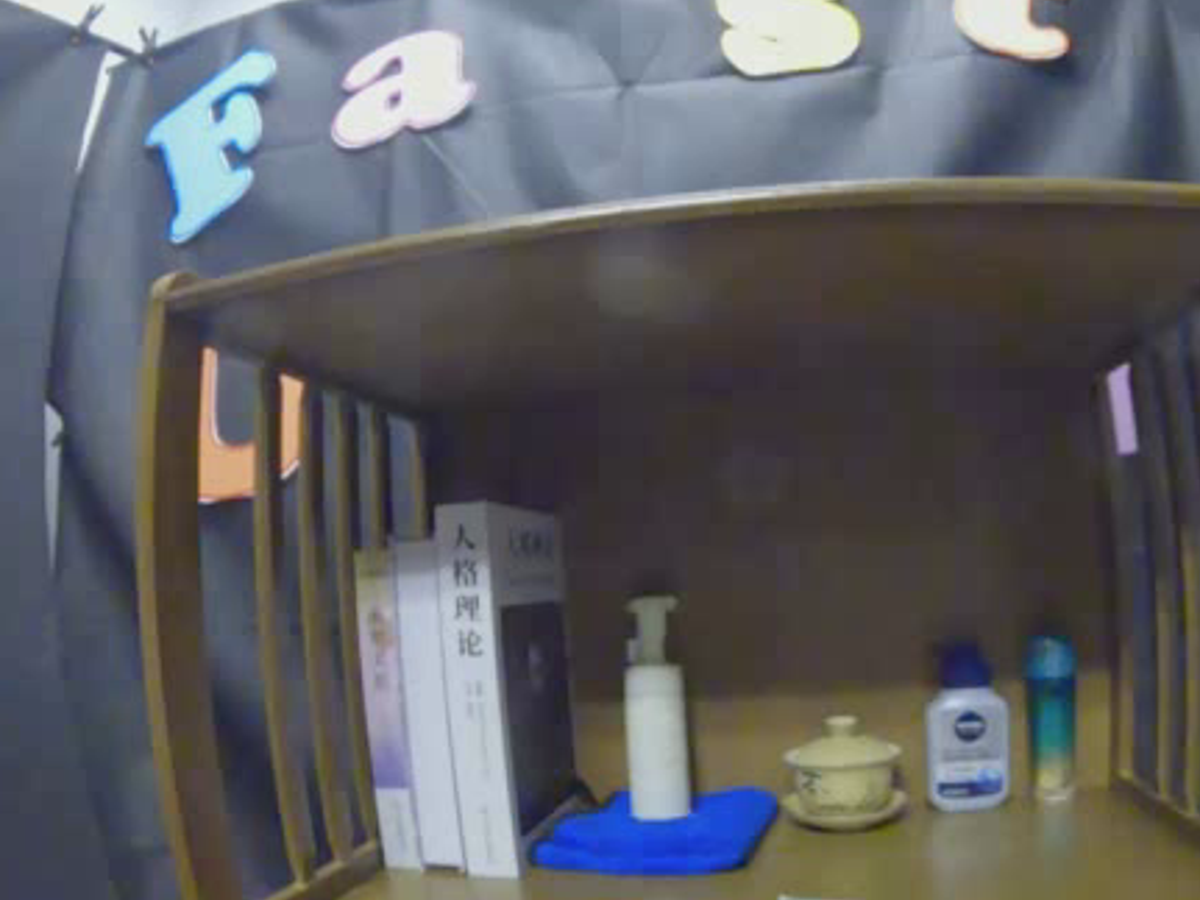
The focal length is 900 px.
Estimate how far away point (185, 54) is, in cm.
114.7
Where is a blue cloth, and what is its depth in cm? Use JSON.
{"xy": [608, 842], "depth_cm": 55.0}
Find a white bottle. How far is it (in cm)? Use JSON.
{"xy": [967, 725], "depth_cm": 61.8}
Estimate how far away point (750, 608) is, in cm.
67.4
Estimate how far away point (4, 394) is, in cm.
93.8
